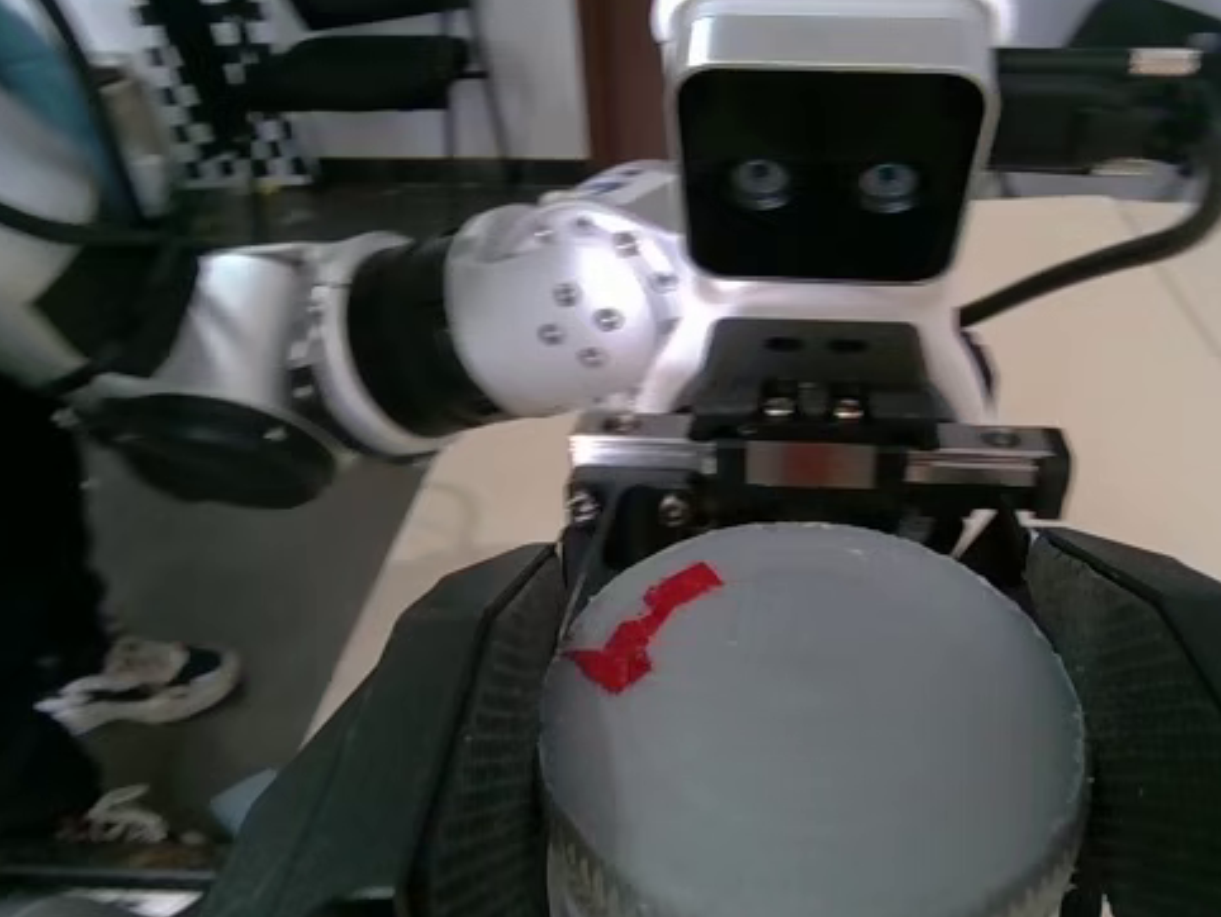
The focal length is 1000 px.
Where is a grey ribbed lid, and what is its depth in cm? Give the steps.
Location: (819, 806)
Endpoints: (545, 771), (1082, 771)
Apparent size = 1082 - 545 = 537 px
Real size ≈ 4.2 cm
Distance = focal length * real size / apparent size = 1000 * 4.2 / 537 = 7.8 cm
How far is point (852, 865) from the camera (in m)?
0.070
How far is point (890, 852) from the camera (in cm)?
7.1
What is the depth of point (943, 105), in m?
0.126
